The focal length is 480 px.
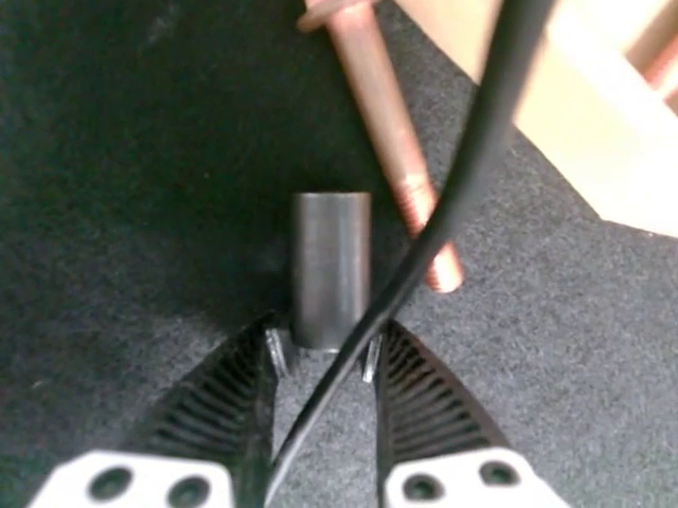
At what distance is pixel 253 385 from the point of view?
0.323 feet

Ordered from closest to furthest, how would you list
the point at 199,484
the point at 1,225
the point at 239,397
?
the point at 199,484 → the point at 239,397 → the point at 1,225

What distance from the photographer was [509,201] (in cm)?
14.6

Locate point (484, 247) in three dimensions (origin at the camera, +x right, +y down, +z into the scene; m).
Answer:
(0.042, -0.002, 0.150)

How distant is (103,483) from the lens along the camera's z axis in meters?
0.07

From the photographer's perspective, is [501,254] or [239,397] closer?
[239,397]

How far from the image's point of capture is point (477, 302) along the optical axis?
15.4cm

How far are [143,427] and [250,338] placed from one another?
32 mm

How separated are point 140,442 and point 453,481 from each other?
0.172 ft

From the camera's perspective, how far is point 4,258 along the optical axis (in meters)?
0.13

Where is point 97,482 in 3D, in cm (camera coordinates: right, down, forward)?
(-3.8, 3.5, 7.3)

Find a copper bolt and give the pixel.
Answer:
(381, 137)

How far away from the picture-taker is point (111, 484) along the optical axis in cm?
7.4

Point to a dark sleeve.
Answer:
(332, 264)

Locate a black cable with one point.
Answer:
(477, 160)

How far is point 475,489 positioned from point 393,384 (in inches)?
1.13

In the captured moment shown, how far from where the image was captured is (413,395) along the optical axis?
0.10 metres

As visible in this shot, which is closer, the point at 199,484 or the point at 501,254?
the point at 199,484

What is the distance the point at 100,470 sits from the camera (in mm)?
73
